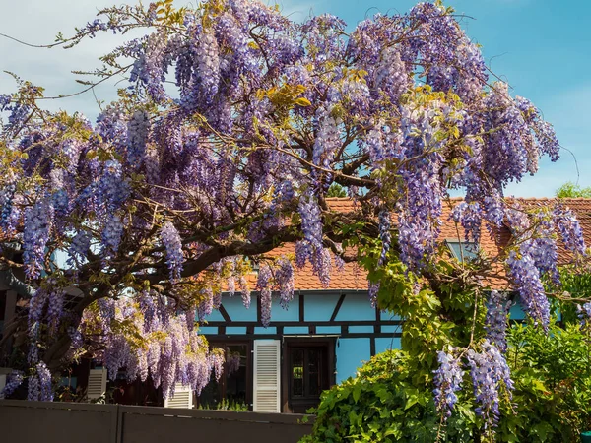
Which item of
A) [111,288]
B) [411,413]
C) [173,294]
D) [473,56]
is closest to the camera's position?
[411,413]

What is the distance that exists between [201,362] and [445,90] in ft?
26.0

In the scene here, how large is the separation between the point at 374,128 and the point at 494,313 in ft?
5.06

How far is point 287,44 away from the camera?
5430mm

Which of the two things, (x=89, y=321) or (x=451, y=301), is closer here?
(x=451, y=301)

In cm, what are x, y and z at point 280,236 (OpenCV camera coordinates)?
(-13, 13, 550)

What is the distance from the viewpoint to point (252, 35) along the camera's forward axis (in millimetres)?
5348

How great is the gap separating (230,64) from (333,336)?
777 centimetres

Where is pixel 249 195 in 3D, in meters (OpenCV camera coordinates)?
(-0.43, -0.25, 5.97)

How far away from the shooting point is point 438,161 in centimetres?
432

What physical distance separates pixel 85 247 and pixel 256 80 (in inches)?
83.9

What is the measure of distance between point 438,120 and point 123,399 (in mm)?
10397

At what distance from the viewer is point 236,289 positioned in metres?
11.9

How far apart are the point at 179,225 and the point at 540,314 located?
341cm

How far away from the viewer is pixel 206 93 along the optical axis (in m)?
4.84

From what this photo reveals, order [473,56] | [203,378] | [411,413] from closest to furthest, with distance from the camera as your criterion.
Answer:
[411,413]
[473,56]
[203,378]

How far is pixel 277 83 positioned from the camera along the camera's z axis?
18.2ft

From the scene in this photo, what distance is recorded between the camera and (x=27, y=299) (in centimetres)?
810

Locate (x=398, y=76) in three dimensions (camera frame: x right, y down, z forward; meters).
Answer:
(0.82, -1.15, 5.04)

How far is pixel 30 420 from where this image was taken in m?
7.07

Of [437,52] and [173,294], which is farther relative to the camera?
[173,294]

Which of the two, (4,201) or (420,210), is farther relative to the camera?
(4,201)

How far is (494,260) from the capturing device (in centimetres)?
431
